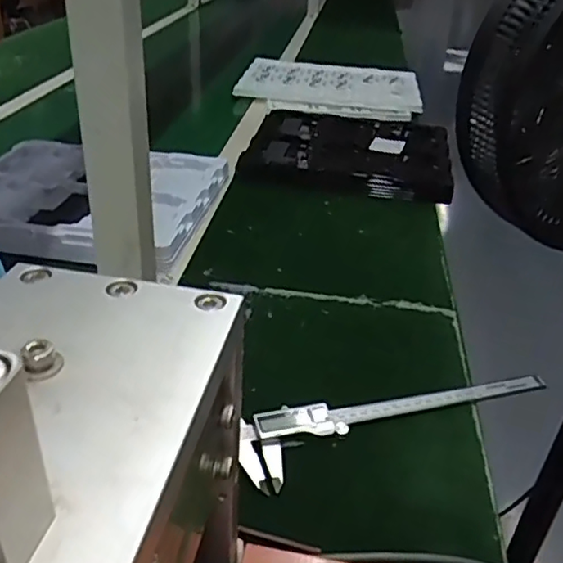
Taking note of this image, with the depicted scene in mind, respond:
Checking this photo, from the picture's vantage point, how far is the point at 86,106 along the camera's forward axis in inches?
17.67

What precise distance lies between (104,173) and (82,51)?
94mm

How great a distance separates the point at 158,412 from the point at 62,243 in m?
0.554

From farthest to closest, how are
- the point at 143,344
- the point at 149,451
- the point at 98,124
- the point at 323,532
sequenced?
the point at 98,124
the point at 323,532
the point at 143,344
the point at 149,451

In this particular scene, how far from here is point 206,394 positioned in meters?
0.158

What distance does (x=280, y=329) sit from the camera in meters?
0.594

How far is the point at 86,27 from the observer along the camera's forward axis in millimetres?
419

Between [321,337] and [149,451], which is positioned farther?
[321,337]

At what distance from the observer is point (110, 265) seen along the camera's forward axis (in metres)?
0.533

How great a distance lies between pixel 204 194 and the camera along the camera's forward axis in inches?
30.31

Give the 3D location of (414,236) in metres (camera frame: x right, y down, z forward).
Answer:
(0.179, -0.061, 0.810)

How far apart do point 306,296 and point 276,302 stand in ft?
0.111

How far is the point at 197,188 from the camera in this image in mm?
817

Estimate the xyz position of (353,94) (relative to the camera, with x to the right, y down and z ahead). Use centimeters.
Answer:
(15.0, -38.8, 125.2)

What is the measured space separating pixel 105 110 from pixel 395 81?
1.015m

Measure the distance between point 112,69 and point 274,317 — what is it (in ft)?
0.915

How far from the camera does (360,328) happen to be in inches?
24.08

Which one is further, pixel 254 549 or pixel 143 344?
pixel 254 549

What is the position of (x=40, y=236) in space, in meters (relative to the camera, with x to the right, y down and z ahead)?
(-0.265, -0.050, 0.662)

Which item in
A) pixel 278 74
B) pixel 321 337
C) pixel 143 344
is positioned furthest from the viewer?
pixel 278 74

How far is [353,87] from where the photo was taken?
1.299 meters

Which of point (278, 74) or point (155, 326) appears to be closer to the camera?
point (155, 326)

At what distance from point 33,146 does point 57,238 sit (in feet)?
0.929
